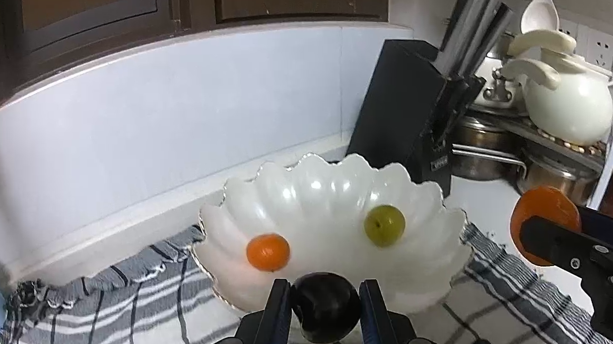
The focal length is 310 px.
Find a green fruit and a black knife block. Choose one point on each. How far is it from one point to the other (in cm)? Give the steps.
Green fruit: at (385, 223), depth ≈ 34.4 cm
Black knife block: at (405, 111), depth ≈ 37.5 cm
Gap across the image ≈ 14.5 cm
Depth gap = 37.5 − 34.4 = 3.1 cm
Straight-line distance = √(gap across the image² + depth gap²) = √(14.5² + 3.1²) = 14.8 cm
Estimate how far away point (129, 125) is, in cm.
30.6
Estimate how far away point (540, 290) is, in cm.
29.5
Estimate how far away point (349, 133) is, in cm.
54.5
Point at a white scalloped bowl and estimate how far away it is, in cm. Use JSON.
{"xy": [316, 202], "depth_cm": 42.1}
